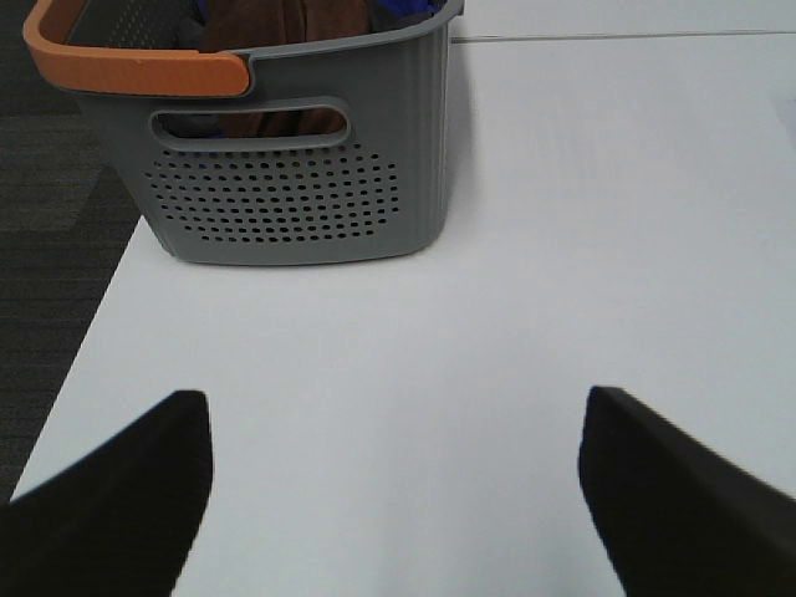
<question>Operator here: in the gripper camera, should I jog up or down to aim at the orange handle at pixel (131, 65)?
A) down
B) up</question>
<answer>B)</answer>
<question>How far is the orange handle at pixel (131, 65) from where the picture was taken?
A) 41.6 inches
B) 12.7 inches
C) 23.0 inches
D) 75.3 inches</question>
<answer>B)</answer>
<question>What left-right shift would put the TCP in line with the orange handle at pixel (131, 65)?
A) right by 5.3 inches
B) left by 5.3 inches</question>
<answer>B)</answer>
